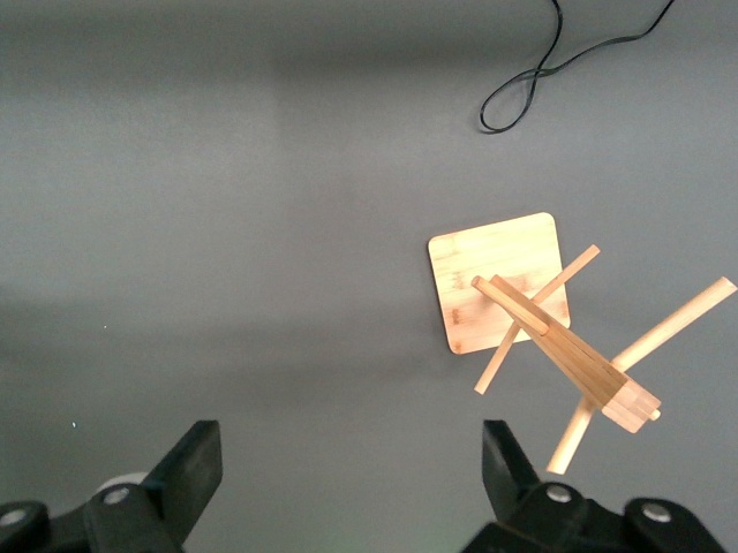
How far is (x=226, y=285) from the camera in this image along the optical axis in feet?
1.95

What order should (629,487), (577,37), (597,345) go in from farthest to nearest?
1. (629,487)
2. (597,345)
3. (577,37)

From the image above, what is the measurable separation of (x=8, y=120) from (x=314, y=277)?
17.13 inches

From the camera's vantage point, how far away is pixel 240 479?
649 mm

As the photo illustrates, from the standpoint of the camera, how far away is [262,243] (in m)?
0.58

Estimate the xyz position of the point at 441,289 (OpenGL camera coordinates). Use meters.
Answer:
(0.088, -0.015, -0.573)

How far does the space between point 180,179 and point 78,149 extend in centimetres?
13.6

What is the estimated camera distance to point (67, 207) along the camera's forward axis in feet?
1.91

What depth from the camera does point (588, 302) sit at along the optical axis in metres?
0.58

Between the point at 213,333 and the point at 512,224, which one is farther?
the point at 213,333

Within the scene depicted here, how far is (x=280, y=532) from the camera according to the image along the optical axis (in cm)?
66.4

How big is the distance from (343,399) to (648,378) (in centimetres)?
41.6

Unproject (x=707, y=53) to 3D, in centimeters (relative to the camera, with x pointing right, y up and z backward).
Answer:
(39.3, 26.4, -51.9)

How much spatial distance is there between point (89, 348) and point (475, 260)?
1.778ft

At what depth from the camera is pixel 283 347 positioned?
607mm

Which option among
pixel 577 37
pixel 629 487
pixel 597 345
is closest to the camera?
pixel 577 37

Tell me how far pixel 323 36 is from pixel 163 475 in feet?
1.76

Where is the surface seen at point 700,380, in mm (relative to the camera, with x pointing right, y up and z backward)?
(443, -139, -596)

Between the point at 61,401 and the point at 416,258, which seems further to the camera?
the point at 61,401

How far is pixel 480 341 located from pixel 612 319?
0.18 m

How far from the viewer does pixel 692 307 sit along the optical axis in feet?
0.82

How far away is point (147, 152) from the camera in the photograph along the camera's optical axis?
0.56 metres

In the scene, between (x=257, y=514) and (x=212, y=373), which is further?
(x=257, y=514)
